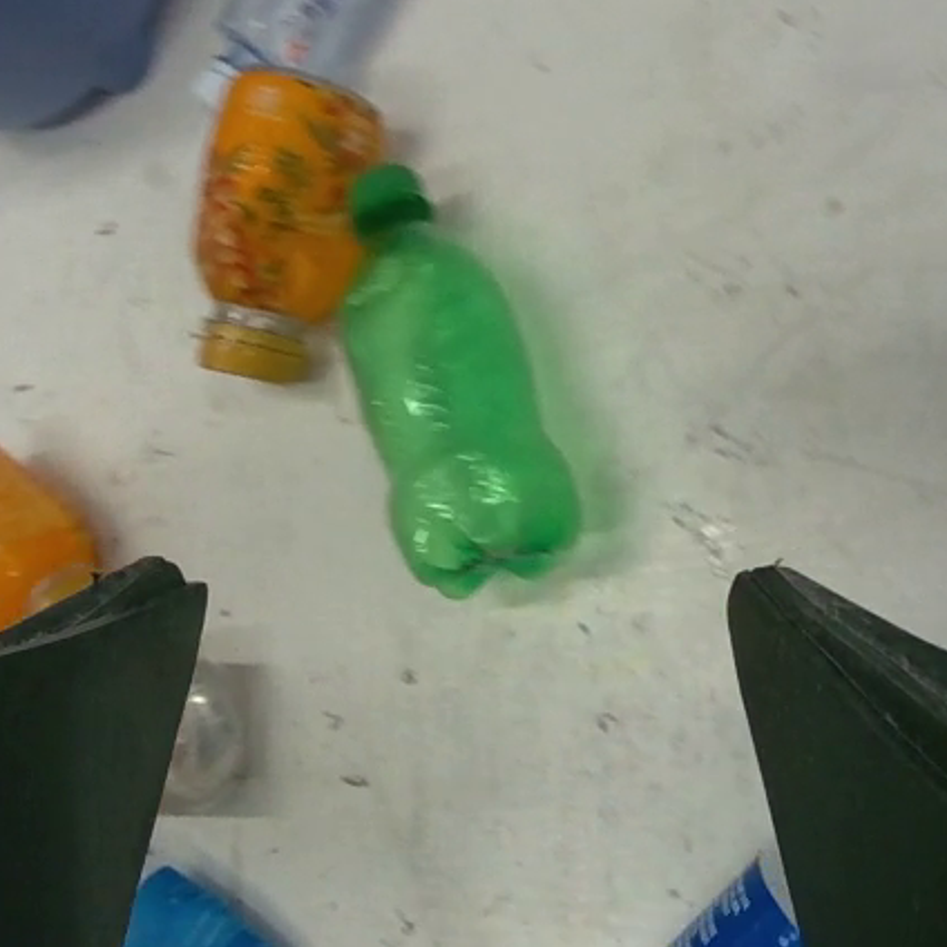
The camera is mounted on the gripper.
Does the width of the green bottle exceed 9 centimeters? nope
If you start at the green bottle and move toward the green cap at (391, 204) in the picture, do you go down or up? up
